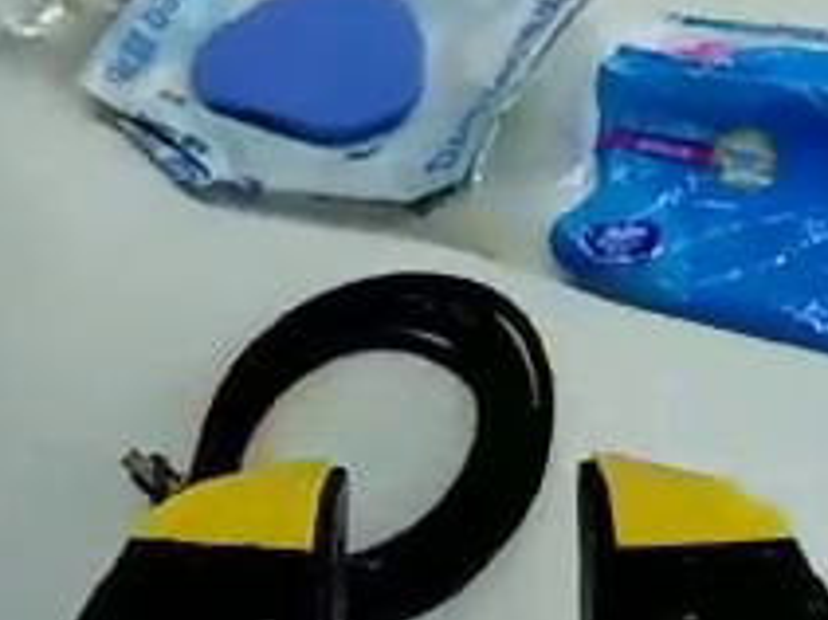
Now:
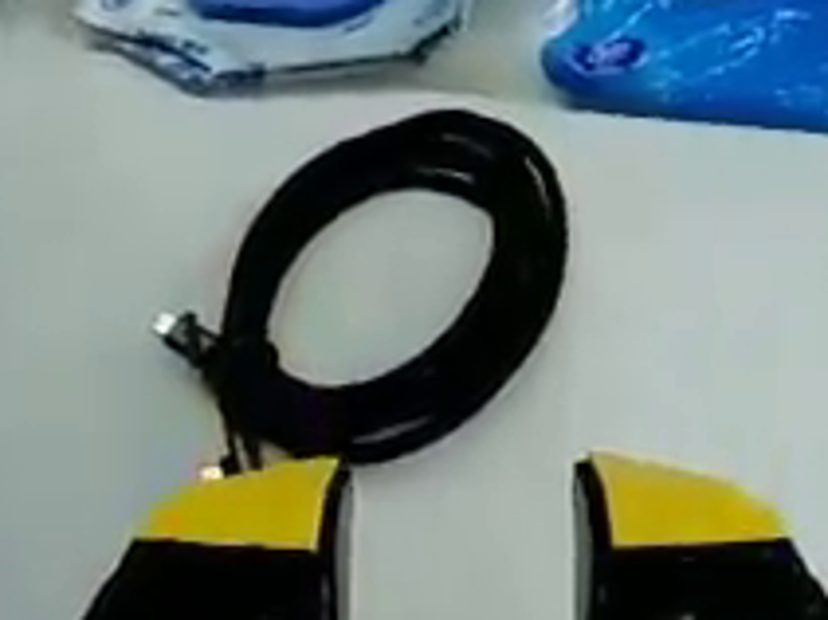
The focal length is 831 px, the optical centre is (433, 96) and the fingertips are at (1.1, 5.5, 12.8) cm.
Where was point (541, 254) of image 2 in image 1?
[526, 446]
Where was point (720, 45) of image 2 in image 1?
[739, 243]
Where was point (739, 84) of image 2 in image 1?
[754, 291]
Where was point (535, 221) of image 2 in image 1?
[523, 409]
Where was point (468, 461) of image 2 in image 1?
out of view
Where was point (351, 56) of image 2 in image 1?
[354, 193]
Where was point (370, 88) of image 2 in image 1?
[369, 229]
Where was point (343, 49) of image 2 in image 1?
[346, 180]
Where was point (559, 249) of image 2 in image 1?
[544, 440]
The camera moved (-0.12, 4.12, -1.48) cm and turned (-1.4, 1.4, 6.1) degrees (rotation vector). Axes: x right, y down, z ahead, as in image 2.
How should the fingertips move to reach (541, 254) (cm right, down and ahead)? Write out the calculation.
Same point in image 1: (526, 446)
Lens distortion: too large to triangulate
Depth ≈ 20.8 cm
Right of the camera = (x - centre x) · depth / focal length = (541 - 433) · 20.8 / 831 = 2.7 cm
Down from the camera = (y - centre y) · depth / focal length = (254 - 96) · 20.8 / 831 = 4.0 cm
From the fingertips = (right, down, depth) - fingertips = (2.7, 4.0, 20.8) - (1.1, 5.5, 12.8) = (1.6, -1.5, 8.0) cm
Between the fingers? no
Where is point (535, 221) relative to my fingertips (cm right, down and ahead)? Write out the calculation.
Same point in image 1: (523, 409)
Lens distortion: too large to triangulate
Depth ≈ 21.6 cm
Right of the camera = (x - centre x) · depth / focal length = (535 - 433) · 21.6 / 831 = 2.7 cm
Down from the camera = (y - centre y) · depth / focal length = (221 - 96) · 21.6 / 831 = 3.2 cm
From the fingertips = (right, down, depth) - fingertips = (2.7, 3.2, 21.6) - (1.1, 5.5, 12.8) = (1.6, -2.3, 8.8) cm
Between the fingers? no
